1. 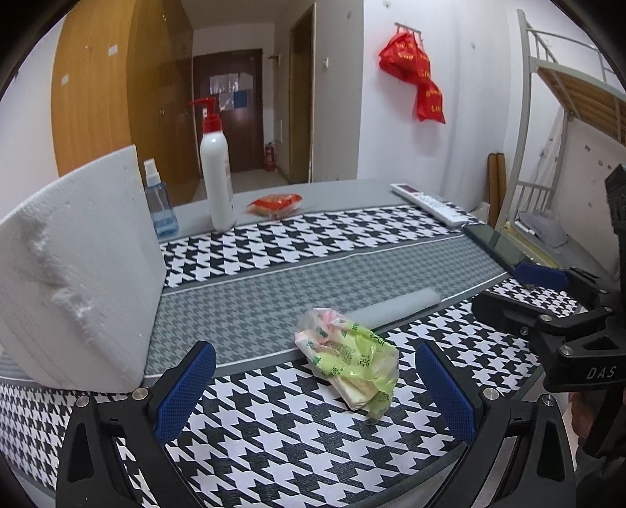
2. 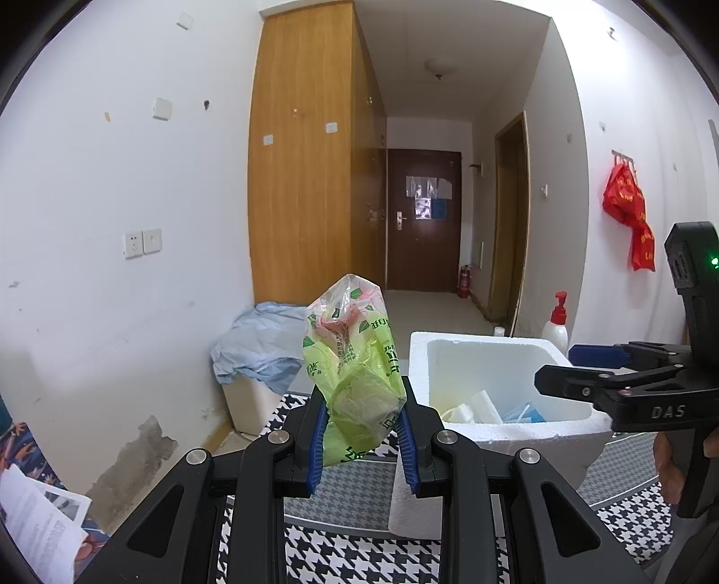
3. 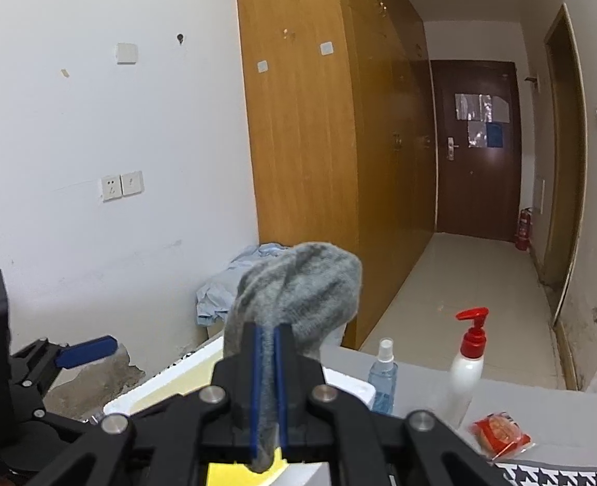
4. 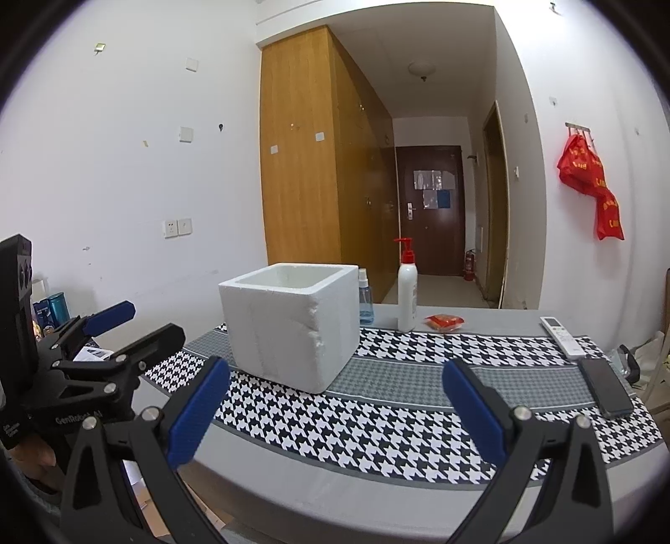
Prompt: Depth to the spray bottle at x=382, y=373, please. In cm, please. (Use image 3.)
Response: Approximately 36.8 centimeters

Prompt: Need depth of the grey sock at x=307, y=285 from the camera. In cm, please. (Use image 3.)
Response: Approximately 13.1 centimeters

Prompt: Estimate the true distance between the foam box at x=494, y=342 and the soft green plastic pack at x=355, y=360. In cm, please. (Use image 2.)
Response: Approximately 24.3 centimeters

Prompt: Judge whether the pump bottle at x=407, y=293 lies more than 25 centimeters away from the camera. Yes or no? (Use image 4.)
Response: Yes

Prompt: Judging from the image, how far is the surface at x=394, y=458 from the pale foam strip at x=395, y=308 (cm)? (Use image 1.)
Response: Approximately 12.9 centimeters

